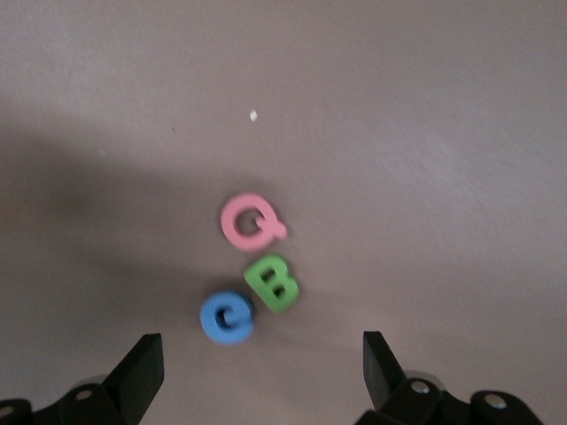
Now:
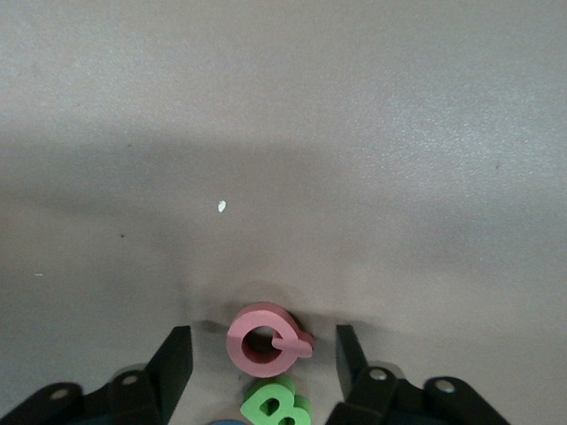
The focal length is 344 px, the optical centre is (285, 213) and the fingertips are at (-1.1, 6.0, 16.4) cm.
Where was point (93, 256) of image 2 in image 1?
[147, 143]
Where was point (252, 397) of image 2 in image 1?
[254, 264]
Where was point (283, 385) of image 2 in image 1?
[278, 256]
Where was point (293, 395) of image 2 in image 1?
[286, 265]
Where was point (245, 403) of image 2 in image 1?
[248, 269]
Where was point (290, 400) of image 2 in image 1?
[283, 269]
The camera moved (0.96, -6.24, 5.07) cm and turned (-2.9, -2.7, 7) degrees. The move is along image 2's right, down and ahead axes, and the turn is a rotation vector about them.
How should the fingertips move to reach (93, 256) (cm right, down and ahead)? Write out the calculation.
Same point in image 1: (147, 143)
Lens distortion: small
With the camera's turn undone = (147, 143) rotated by (2.9, 2.7, -7) degrees = (156, 142)
Parallax in y = 142 - 256 = -114 px
Pixels from centre = 142 - 213 = -71 px
Depth = (focal length × move down - pixels from centre × move ahead) / parallax = (344 × (-6.24) - (-71) × 5.07) / (-114) = (-2146.56 - (-359.97)) / (-114) = -1786.59 / (-114) = 15.7 cm
Right of the camera = (x - centre x) × depth / focal length = (93 - 285) × 15.7 / 344 = -8.8 cm
Down from the camera = (y - centre y) × depth / focal length = (256 - 213) × 15.7 / 344 = 2.0 cm
Offset = (right, down, depth) - fingertips = (-8.8, 2.0, 15.7) - (-1.1, 6.0, 16.4) = (-7.7, -4.0, -0.7) cm
Would closing now pinch that exact spot? no
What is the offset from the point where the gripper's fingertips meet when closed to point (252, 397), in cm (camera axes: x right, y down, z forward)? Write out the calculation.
Same point in image 1: (254, 264)
Lens distortion: small
With the camera's turn undone = (254, 264) rotated by (2.9, 2.7, -7) degrees = (276, 249)
Parallax in y = 249 - 397 = -148 px
Pixels from centre = 249 - 213 = 36 px
Depth = (focal length × move down - pixels from centre × move ahead) / parallax = (344 × (-6.24) - 36 × 5.07) / (-148) = (-2146.56 - 182.52) / (-148) = -2329.08 / (-148) = 15.7 cm
Right of the camera = (x - centre x) × depth / focal length = (252 - 285) × 15.7 / 344 = -1.5 cm
Down from the camera = (y - centre y) × depth / focal length = (397 - 213) × 15.7 / 344 = 8.4 cm
Offset = (right, down, depth) - fingertips = (-1.5, 8.4, 15.7) - (-1.1, 6.0, 16.4) = (-0.4, 2.4, -0.7) cm
Would closing now pinch that exact spot? no
